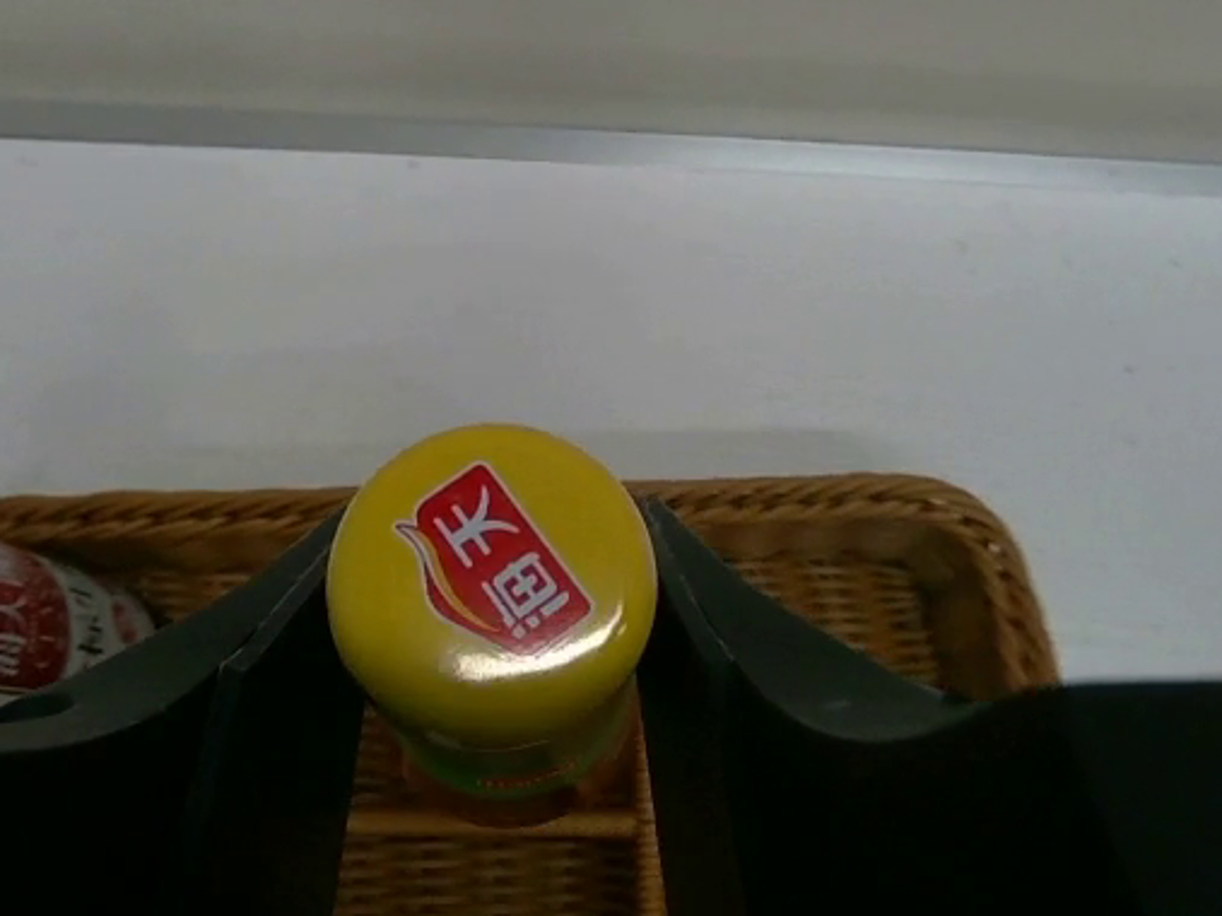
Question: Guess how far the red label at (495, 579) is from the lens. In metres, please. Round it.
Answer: 0.10 metres

